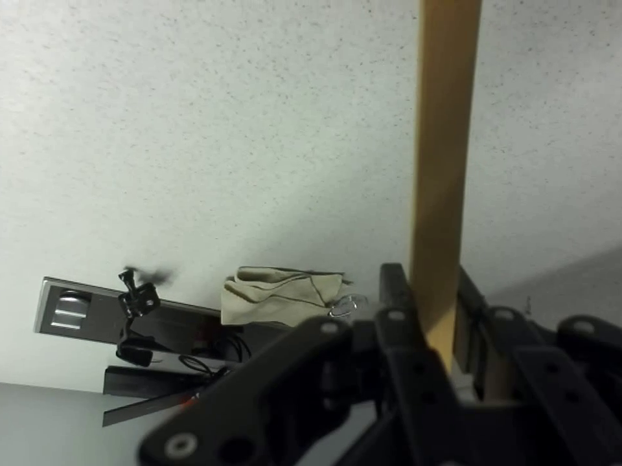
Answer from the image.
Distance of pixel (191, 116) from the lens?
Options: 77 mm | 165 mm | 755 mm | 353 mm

353 mm

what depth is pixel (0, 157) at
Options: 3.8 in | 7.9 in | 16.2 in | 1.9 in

16.2 in

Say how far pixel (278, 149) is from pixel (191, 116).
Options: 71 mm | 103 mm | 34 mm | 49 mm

71 mm

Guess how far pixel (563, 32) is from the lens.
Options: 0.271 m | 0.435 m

0.271 m

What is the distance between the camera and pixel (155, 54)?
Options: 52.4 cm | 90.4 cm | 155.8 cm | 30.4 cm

30.4 cm

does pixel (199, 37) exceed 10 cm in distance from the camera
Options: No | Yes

Yes

